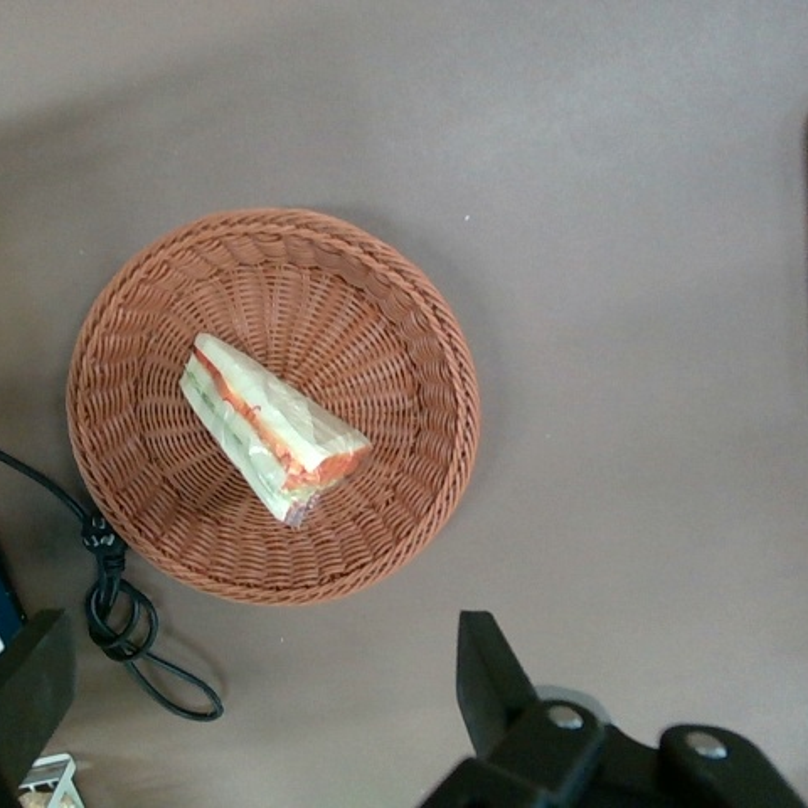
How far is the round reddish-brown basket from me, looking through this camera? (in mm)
472
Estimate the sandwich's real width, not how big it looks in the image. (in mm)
69
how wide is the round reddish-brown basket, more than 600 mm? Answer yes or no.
No
